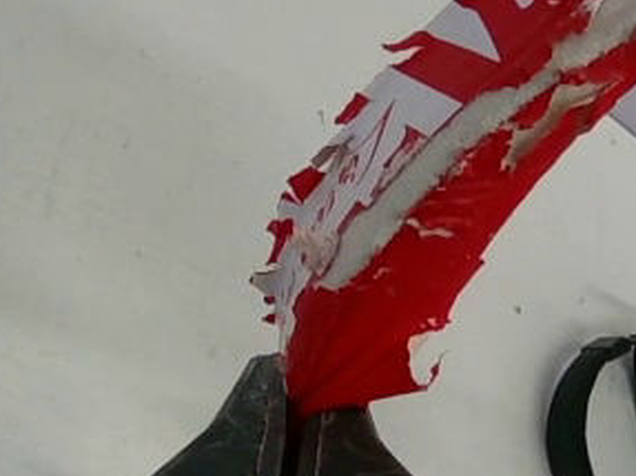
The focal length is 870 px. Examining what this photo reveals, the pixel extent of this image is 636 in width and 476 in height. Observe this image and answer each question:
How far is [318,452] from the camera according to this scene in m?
0.100

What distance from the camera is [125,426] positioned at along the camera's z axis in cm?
46.2

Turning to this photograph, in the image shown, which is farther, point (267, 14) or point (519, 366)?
point (519, 366)

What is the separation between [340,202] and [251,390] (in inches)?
1.34

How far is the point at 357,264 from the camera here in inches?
4.23

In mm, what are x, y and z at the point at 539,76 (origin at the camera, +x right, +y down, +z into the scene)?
(25, -18, 98)

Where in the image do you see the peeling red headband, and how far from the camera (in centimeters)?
(424,224), 10.6 centimeters

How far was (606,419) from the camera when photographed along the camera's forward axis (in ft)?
2.193

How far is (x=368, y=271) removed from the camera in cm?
10.8

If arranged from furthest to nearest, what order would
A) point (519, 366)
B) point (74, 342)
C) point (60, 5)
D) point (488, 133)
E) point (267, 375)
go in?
point (519, 366) → point (60, 5) → point (74, 342) → point (267, 375) → point (488, 133)

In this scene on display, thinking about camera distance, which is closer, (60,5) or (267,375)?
(267,375)

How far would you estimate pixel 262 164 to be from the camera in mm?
551

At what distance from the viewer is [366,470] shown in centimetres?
9.5

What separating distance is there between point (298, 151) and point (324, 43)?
0.087 m

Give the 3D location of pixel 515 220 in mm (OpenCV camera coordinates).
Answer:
(151, -13, 665)

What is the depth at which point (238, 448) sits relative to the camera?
0.102 m

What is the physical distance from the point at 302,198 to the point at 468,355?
50.7cm

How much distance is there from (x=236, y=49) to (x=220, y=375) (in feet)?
0.682
